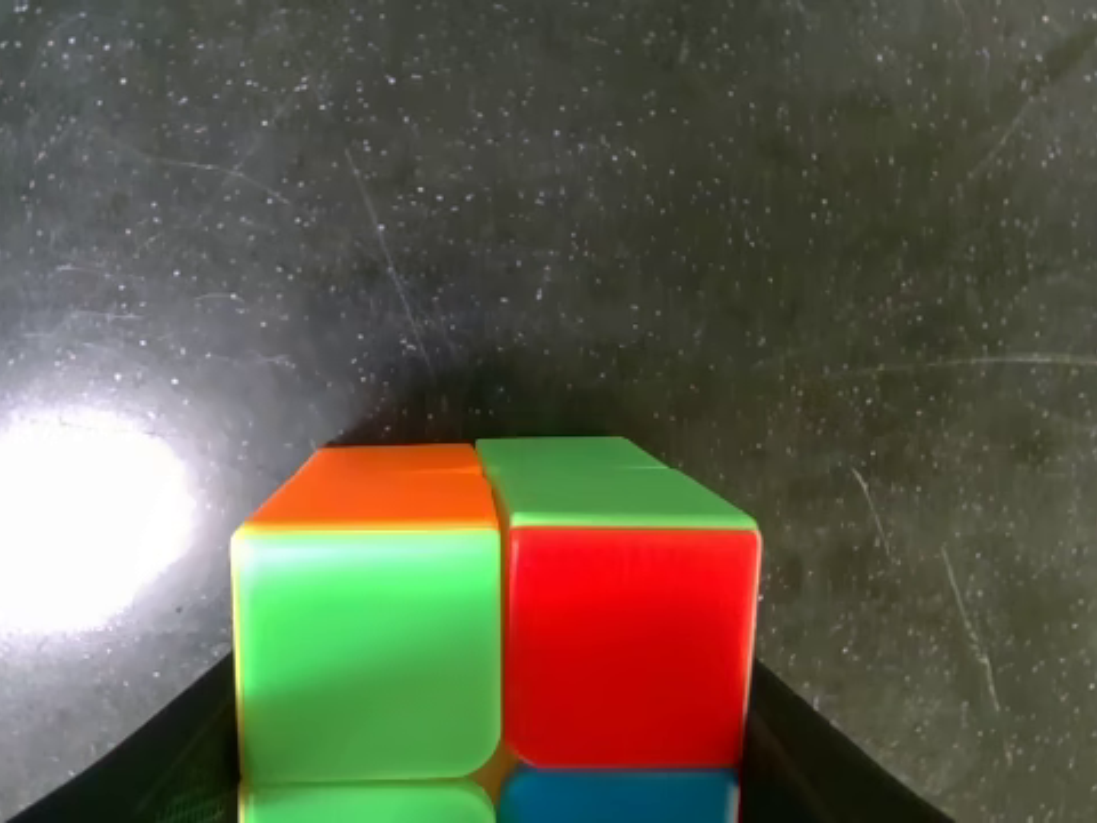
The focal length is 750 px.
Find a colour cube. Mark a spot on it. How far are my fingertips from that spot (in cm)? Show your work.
Where the fingertips would meet: at (499, 648), depth ≈ 9.9 cm
Colour cube: at (538, 540), depth ≈ 7.1 cm
Forward = object depth − fingertip depth = 7.1 − 9.9 = -2.8 cm
Right of the fingertips ≈ 0.4 cm
Down from the fingertips ≈ -1.9 cm
Distance = √(forward² + right² + down²) = √((-2.8)² + 0.4² + (-1.9)²) = 3.4 cm
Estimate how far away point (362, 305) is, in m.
0.116
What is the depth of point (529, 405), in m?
0.121
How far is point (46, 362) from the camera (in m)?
0.112
